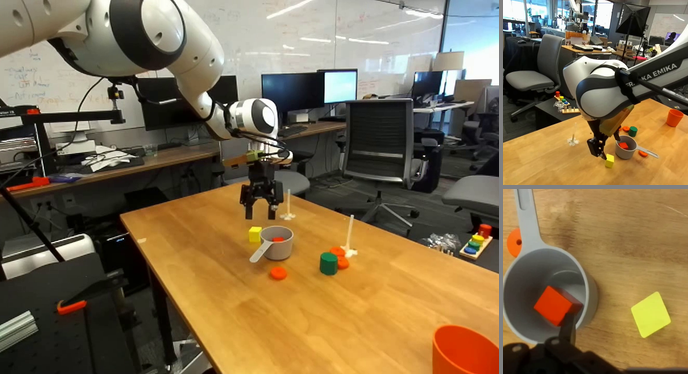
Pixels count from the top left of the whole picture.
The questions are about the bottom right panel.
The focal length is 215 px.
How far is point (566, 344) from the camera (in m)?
0.11
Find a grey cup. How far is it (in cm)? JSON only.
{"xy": [592, 299], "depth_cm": 19.4}
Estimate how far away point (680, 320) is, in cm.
21.1
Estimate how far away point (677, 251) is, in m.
0.22
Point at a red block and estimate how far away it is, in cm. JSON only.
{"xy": [553, 306], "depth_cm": 21.0}
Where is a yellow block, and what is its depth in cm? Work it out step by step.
Position in the image: (651, 315)
Edges: (635, 323), (665, 306)
Size in pixels = √((665 - 635)² + (323 - 306)²) = 34 px
Actual size ≈ 2.9 cm
Distance = focal length × actual size / size in pixels = 215 × 2.9 / 34 = 18.3 cm
